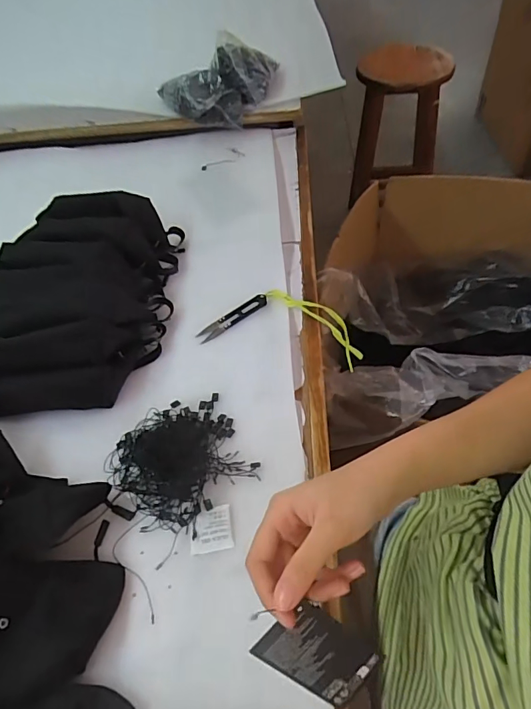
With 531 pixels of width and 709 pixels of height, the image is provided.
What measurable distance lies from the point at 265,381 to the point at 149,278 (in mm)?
234

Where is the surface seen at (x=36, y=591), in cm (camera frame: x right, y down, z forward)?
(-19.1, 19.8, 38.9)

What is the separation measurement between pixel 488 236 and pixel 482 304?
0.219m

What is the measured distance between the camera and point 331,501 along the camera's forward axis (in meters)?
0.316

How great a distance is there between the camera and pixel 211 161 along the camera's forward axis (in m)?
0.813

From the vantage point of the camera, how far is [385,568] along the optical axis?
463 millimetres

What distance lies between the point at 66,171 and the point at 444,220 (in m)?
0.860

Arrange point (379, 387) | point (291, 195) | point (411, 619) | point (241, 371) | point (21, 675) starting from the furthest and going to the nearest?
point (291, 195), point (379, 387), point (241, 371), point (411, 619), point (21, 675)

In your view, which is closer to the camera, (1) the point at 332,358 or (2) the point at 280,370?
(2) the point at 280,370

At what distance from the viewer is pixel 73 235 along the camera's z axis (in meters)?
0.590

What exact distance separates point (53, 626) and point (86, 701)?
2.44 inches

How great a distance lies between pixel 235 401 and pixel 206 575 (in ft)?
0.599

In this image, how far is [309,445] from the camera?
0.493 meters

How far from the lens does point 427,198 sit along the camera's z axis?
1097mm

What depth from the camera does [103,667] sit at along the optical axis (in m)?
0.378

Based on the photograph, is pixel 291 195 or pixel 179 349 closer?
pixel 179 349

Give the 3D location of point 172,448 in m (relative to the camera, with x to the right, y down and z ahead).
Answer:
(-0.097, 0.098, 0.486)

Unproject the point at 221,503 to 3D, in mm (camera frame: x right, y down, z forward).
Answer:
(-43, 146, 455)

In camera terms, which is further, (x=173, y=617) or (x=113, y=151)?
(x=113, y=151)

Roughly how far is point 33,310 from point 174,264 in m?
0.208

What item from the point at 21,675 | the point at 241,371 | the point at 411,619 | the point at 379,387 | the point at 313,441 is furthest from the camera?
the point at 379,387

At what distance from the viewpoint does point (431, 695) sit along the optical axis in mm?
329

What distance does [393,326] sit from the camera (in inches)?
41.38
